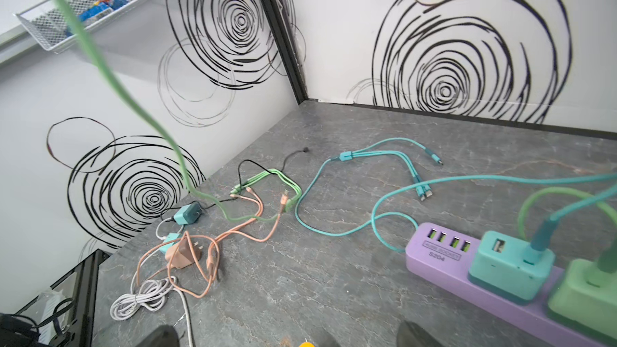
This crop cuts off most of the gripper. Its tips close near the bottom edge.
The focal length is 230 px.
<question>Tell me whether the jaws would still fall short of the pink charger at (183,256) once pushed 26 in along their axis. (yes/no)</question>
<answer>no</answer>
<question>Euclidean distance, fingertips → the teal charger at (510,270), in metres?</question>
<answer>roughly 0.184 m</answer>
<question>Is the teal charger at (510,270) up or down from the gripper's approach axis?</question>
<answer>down</answer>
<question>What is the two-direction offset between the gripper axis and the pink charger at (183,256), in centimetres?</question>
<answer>left by 17.9 cm; down by 17.7 cm</answer>
